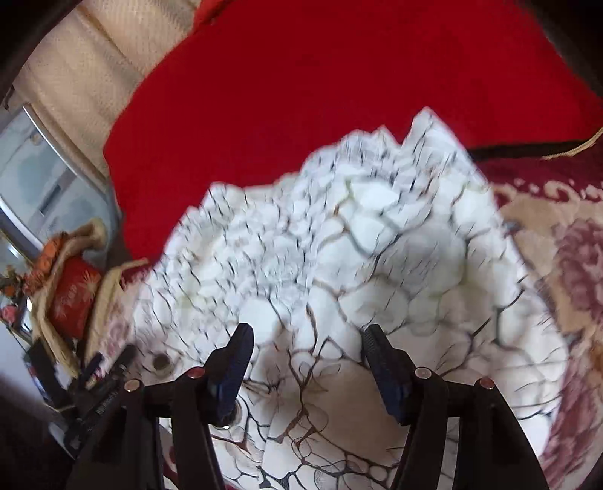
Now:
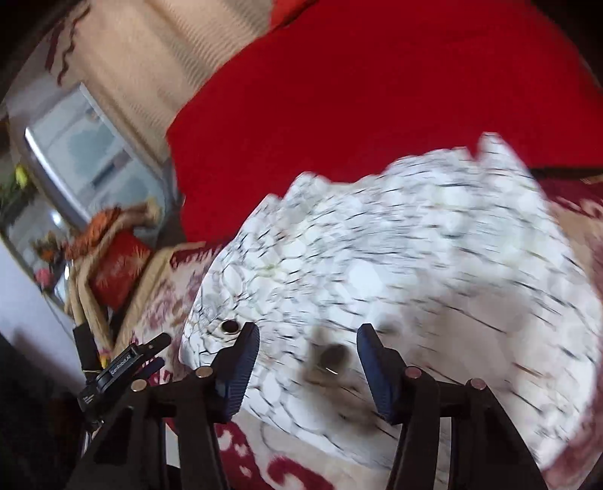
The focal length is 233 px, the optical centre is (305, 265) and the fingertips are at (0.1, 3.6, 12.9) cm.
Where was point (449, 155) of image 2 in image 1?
[369, 139]
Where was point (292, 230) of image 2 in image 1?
[207, 252]
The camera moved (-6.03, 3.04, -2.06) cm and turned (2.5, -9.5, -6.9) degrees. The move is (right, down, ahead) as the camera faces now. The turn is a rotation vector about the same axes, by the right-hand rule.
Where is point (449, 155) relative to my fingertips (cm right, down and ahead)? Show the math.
In image 1: (369, 139)
Lens distortion: too large to triangulate
Depth ~ 22.2 cm
Right of the camera ~ 17.8 cm
Down from the camera ~ -13.6 cm
From the fingertips = (right, down, depth) - fingertips = (17.8, -13.6, 22.2) - (0.1, 3.6, 12.9) = (17.7, -17.2, 9.3) cm
Would closing now pinch that exact spot? no
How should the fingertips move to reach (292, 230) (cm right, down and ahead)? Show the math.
In image 1: (207, 252)
Lens distortion: too large to triangulate
Depth ~ 31.9 cm
Right of the camera = (x - centre x) * depth / focal length = (292 - 305) * 31.9 / 233 = -1.8 cm
Down from the camera = (y - centre y) * depth / focal length = (230 - 265) * 31.9 / 233 = -4.8 cm
From the fingertips = (right, down, depth) - fingertips = (-1.8, -4.8, 31.9) - (0.1, 3.6, 12.9) = (-1.9, -8.4, 19.0) cm
Would closing now pinch that exact spot? no
